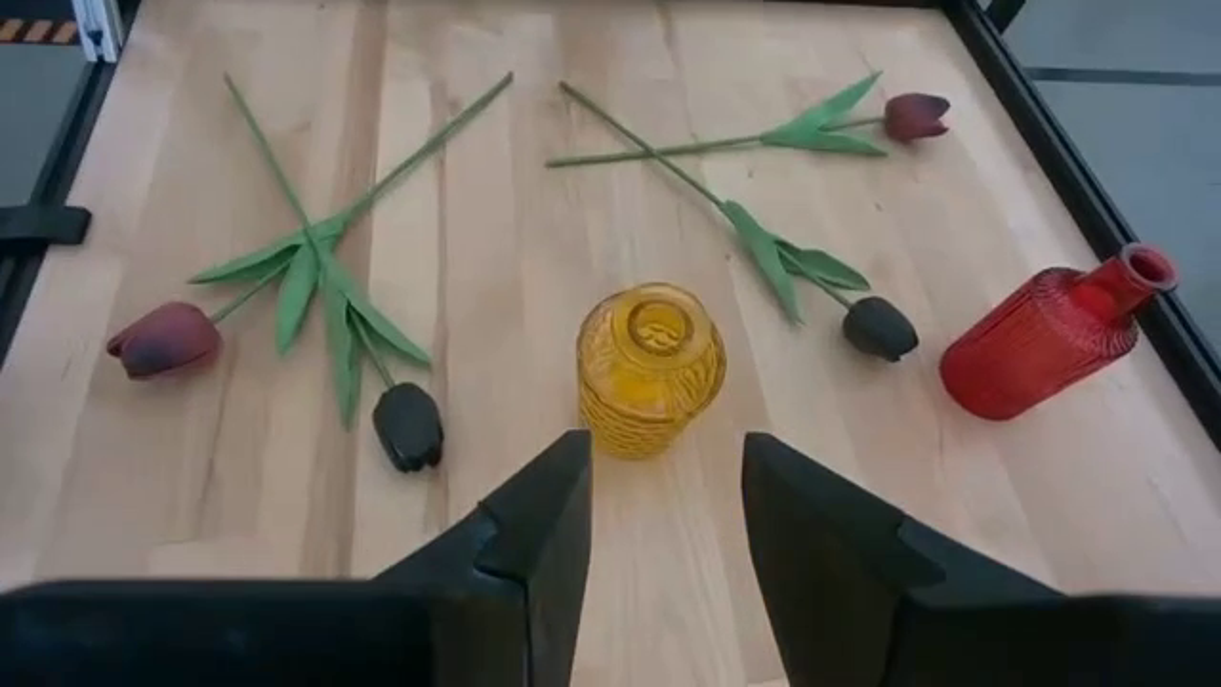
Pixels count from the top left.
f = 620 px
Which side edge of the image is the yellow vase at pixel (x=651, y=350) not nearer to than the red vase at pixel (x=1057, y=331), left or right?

Right.

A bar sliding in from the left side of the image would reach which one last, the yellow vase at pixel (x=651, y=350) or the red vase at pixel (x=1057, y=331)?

The red vase.

